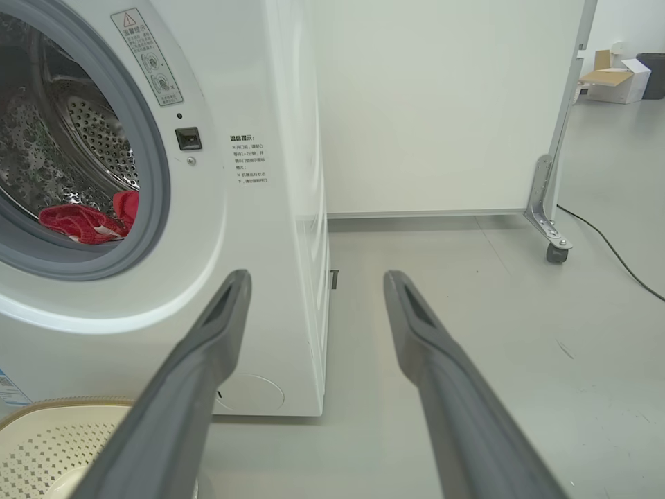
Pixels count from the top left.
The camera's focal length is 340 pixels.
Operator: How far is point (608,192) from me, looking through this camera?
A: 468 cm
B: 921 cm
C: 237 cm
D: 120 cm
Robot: D
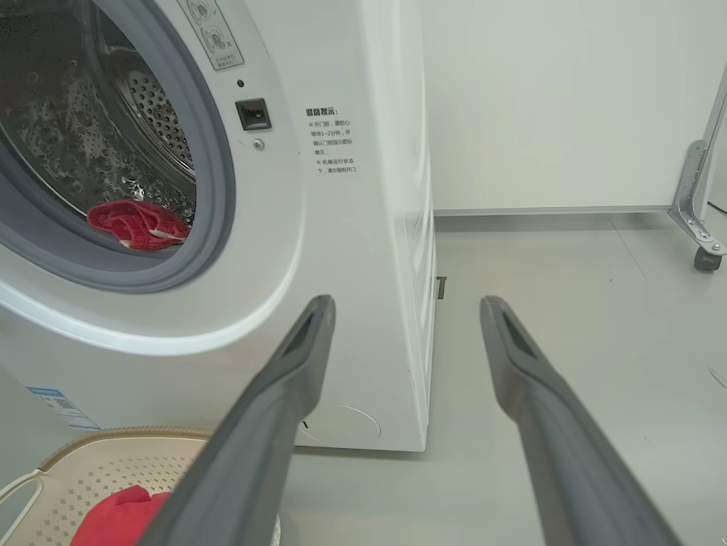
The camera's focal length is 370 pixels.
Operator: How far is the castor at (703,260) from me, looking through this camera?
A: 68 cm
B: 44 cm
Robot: A
